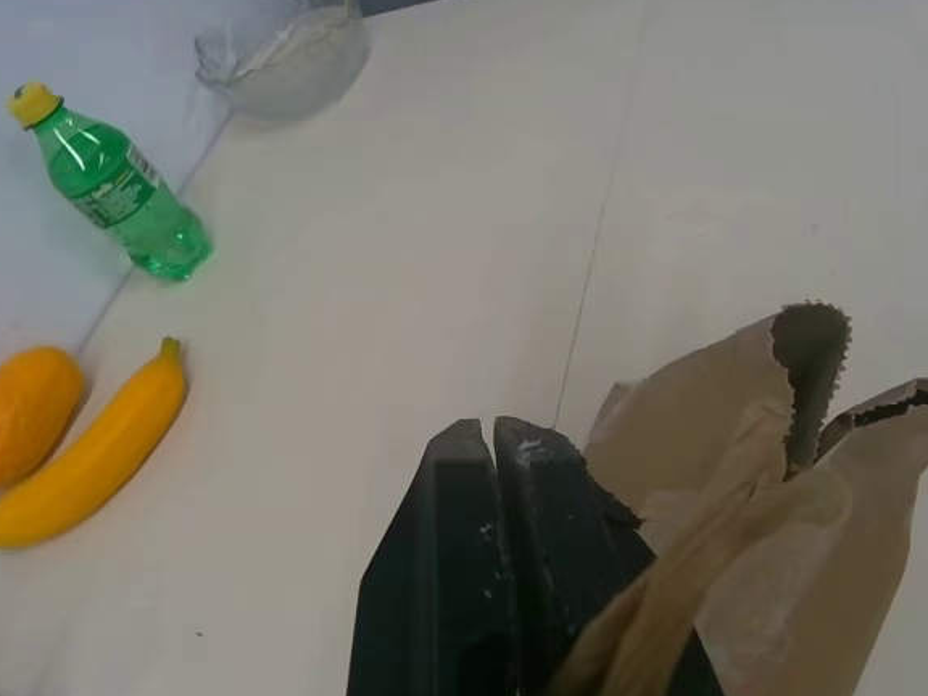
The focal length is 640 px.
object width the green soda bottle seen at (97,169): 5.8 centimeters
camera depth of the banana seen at (73,487): 39.0 centimeters
